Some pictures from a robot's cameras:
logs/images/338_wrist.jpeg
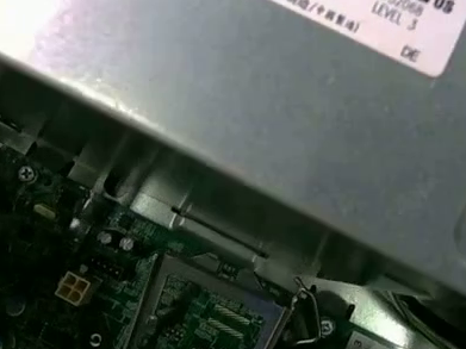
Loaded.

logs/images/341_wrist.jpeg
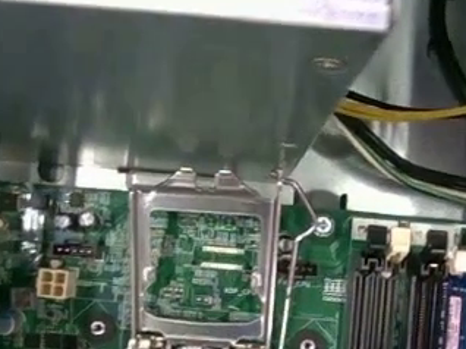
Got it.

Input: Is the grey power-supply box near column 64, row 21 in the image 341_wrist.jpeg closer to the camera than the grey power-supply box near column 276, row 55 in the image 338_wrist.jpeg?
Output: nope
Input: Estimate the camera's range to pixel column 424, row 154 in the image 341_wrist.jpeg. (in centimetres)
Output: 22.0
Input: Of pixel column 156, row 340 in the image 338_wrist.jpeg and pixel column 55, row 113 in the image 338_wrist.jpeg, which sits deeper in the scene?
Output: pixel column 156, row 340 in the image 338_wrist.jpeg
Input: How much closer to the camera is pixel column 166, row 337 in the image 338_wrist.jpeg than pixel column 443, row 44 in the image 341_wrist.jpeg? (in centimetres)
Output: 4.4
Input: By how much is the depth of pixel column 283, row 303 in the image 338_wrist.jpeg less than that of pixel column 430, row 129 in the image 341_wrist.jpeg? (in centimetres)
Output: 3.9
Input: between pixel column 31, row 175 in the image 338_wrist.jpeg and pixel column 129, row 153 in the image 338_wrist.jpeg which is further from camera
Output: pixel column 31, row 175 in the image 338_wrist.jpeg
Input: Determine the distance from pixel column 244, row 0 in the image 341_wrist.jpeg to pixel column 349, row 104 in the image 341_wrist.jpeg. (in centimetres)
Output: 12.5
